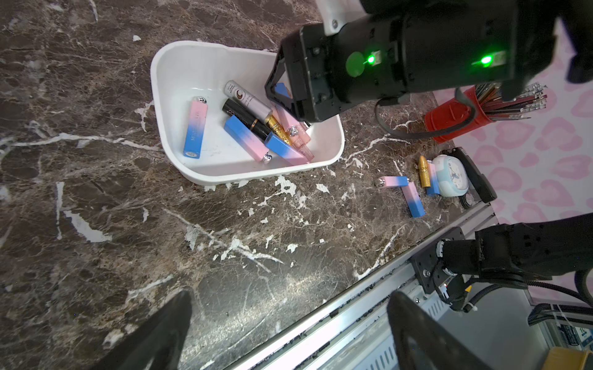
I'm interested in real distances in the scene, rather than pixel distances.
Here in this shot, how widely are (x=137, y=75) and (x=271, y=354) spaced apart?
38.4cm

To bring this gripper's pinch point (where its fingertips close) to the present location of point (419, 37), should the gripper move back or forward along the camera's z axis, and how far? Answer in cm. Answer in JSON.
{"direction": "forward", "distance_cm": 2.1}

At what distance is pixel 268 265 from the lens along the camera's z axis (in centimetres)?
28.8

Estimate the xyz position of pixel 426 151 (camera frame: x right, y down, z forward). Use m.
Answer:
(0.352, -0.079, 0.533)

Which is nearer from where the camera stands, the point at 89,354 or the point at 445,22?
the point at 445,22

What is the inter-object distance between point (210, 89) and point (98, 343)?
305 mm

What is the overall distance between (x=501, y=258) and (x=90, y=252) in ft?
1.861

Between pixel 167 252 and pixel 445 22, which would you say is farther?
pixel 167 252

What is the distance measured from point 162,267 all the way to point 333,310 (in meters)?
0.245

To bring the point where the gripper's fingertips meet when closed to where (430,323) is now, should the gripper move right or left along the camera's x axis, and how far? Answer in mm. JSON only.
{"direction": "right", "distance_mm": 49}

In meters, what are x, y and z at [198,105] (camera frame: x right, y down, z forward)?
(-0.122, -0.098, 0.278)

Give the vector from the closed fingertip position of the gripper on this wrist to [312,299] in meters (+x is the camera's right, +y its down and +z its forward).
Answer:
(0.034, 0.107, 0.208)

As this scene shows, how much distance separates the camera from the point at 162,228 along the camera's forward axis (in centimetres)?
24.5

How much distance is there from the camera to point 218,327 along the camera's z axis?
244 mm

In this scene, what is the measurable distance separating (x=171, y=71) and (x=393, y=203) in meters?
0.436

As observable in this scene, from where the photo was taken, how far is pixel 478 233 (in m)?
0.382

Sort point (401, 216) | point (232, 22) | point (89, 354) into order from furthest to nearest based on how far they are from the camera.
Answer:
point (401, 216)
point (232, 22)
point (89, 354)

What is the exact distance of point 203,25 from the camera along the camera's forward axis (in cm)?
33.7

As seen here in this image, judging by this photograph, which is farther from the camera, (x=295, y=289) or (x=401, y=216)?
(x=401, y=216)

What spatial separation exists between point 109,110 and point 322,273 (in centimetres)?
34.9

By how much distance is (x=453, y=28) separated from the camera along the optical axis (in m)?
0.105

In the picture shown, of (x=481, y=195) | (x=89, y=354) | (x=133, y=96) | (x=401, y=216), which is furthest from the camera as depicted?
(x=481, y=195)

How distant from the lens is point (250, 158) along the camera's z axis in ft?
1.025

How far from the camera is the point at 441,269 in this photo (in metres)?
0.427

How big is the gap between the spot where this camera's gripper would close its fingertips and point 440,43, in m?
0.146

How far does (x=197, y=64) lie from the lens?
27.0 centimetres

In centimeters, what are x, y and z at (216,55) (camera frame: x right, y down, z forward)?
(-9.4, -15.6, 26.7)
